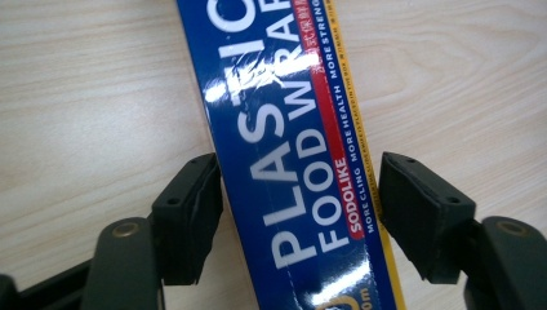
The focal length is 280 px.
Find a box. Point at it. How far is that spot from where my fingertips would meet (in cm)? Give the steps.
Where the fingertips would meet: pixel (297, 173), depth ≈ 11.4 cm
Box: pixel (270, 61), depth ≈ 8.4 cm
Forward = object depth - fingertip depth = 8.4 - 11.4 = -3.0 cm
Right of the fingertips ≈ -1.1 cm
Down from the fingertips ≈ -3.6 cm
Distance = sqrt(forward^2 + right^2 + down^2) = sqrt((-3.0)^2 + (-1.1)^2 + (-3.6)^2) = 4.8 cm
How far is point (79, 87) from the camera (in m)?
0.120
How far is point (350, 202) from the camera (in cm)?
9.2
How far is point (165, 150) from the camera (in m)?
0.129
